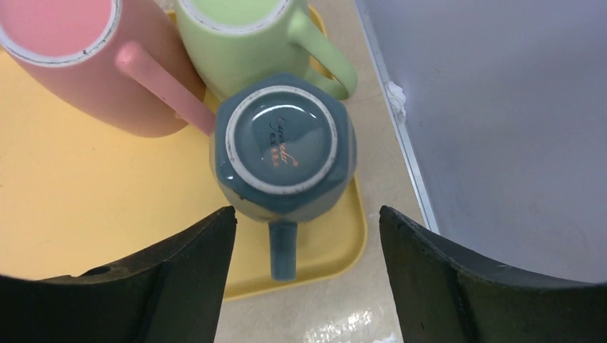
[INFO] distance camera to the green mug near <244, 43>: 15 cm
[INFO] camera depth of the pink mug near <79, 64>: 14 cm
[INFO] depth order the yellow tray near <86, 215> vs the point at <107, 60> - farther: the yellow tray near <86, 215>
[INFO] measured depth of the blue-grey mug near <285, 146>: 13 cm
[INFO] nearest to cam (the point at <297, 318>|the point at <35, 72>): the point at <35, 72>
